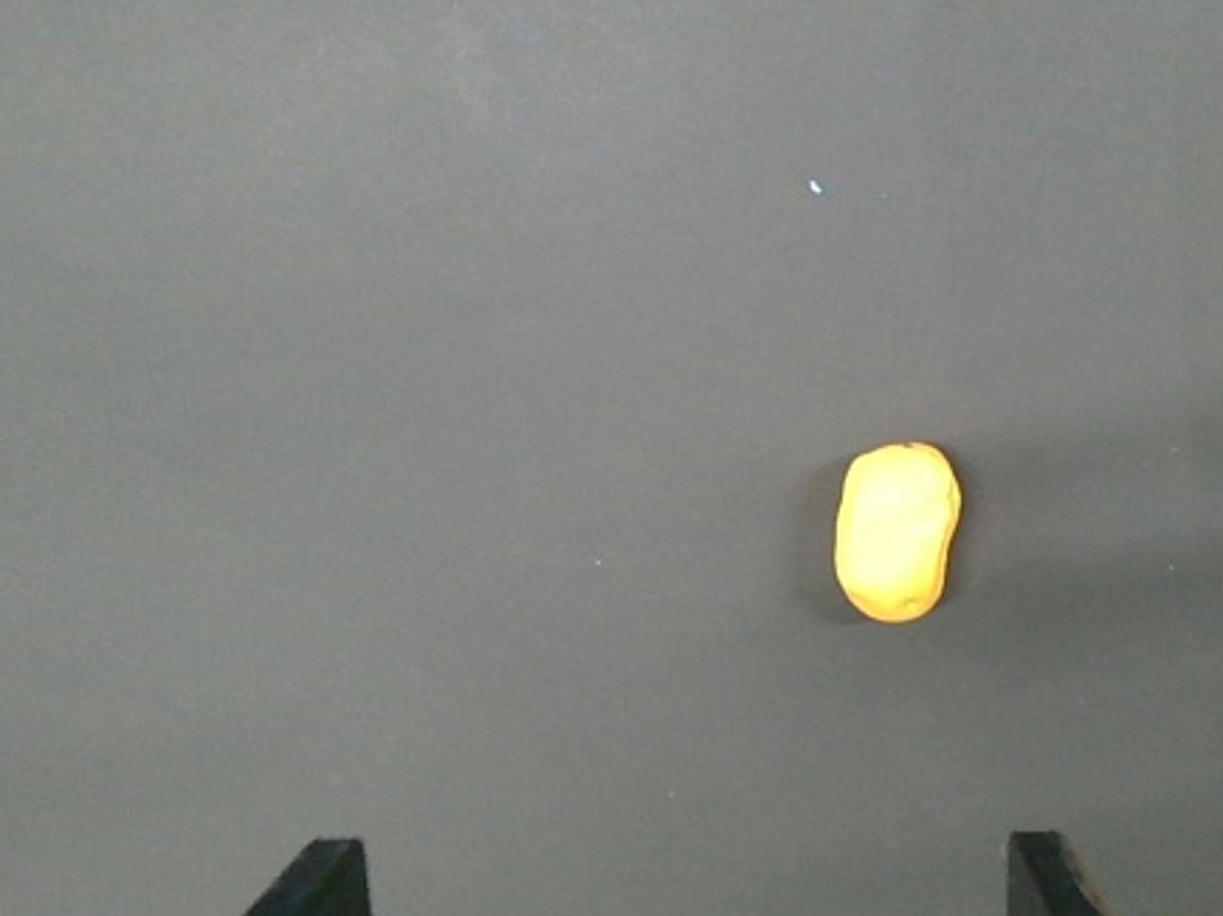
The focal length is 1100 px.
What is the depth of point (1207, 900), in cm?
63.7
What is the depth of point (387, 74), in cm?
52.6
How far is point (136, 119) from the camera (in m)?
0.53
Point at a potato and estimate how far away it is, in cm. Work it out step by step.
Position in the image: (894, 534)
Endpoints: (876, 622), (914, 443)
Apparent span = sqrt((914 - 876)^2 + (622 - 443)^2) = 183 px
True span: about 9.2 cm
Depth = focal length * true span / apparent span = 1100 * 9.2 / 183 = 55.3 cm
